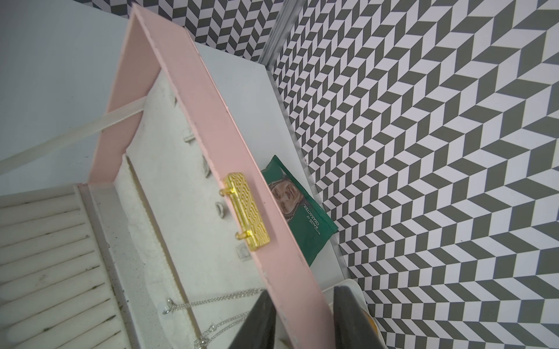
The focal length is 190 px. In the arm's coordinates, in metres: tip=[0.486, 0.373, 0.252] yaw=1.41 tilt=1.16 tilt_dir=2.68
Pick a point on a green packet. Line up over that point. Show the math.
Green packet: pixel (302, 217)
Spot straight below the gripper: (293, 292)
Offset right in the picture ~ 0.173 m
Offset up in the picture ~ 0.167 m
Picture right, in the arm's axes = (cos(yaw), sin(yaw)) = (cos(1.41), sin(1.41)) = (0.160, 0.987)
Picture up, in the arm's axes = (-sin(yaw), cos(yaw)) = (-0.987, 0.160)
Move = offset right * picture right + offset up * picture up = 0.173 * (0.160, 0.987) + 0.167 * (-0.987, 0.160) = (-0.137, 0.197) m
Goal = tip + move = (0.486, 0.373) + (-0.137, 0.197) = (0.349, 0.570) m
Length of the move = sqrt((-0.137)**2 + 0.197**2) = 0.240 m
Lined up before the move (within 0.02 m)? 0.240 >= 0.02, so no
